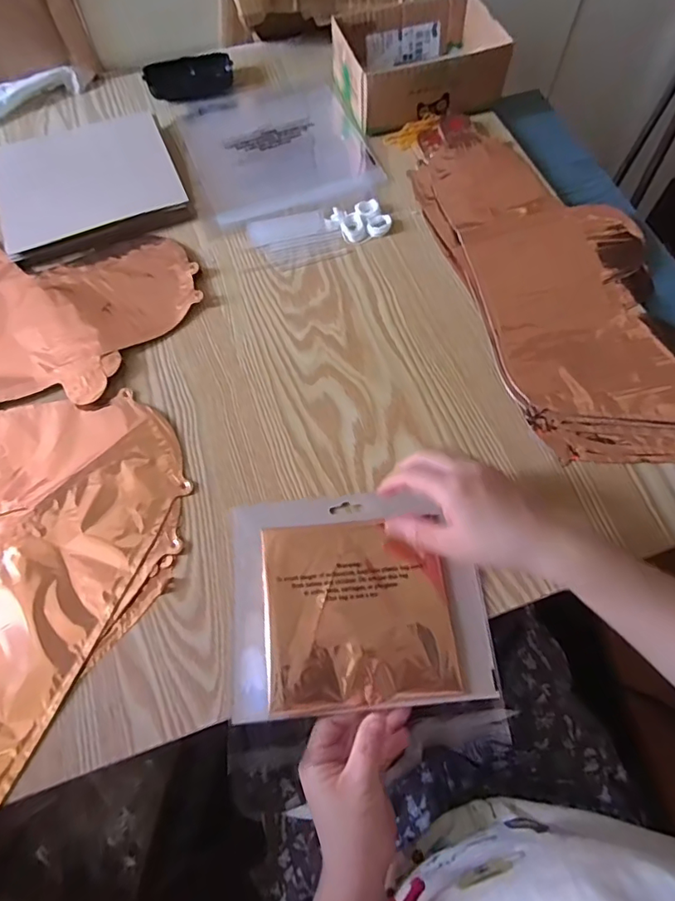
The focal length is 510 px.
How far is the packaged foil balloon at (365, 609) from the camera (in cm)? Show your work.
Opposite edges: (233, 611), (487, 611)
True size ≈ 19.9 cm
Apparent size = 487 - 233 = 254 px
Depth = focal length * true size / apparent size = 510 * 19.9 / 254 = 40.0 cm
